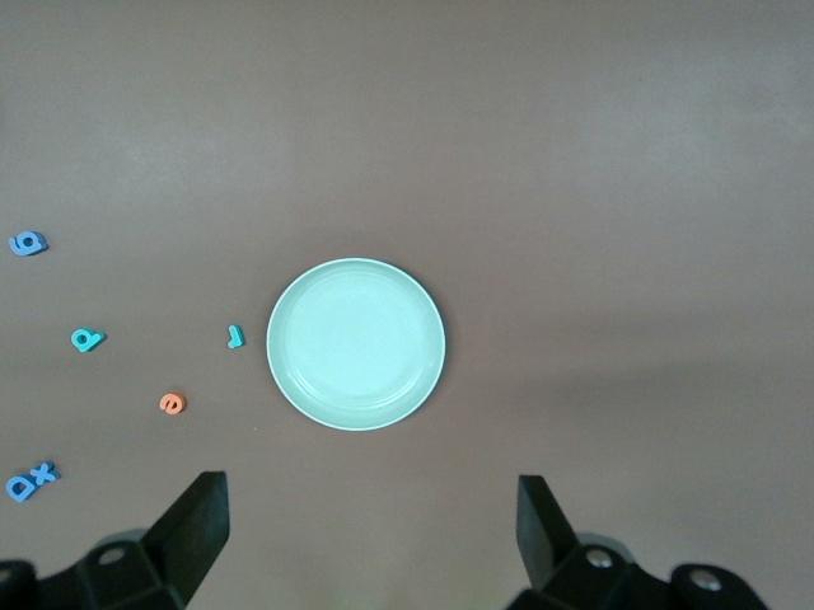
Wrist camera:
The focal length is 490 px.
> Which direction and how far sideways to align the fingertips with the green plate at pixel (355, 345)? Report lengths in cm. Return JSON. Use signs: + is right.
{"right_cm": -4.8}
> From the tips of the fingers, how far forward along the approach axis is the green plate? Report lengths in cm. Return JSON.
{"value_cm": 40.6}
